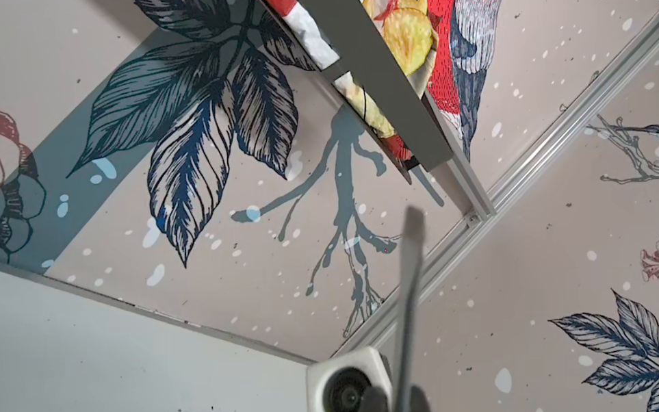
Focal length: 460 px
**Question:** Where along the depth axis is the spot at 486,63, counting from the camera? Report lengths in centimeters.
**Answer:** 69.0 centimeters

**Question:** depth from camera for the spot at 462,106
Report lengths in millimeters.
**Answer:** 721 millimeters

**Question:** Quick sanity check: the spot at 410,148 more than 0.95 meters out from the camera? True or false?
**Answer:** False

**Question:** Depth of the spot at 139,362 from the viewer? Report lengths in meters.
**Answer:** 0.526 meters

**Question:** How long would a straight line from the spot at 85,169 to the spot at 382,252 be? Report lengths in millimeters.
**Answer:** 499 millimeters

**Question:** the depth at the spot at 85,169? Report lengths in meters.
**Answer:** 0.501 meters

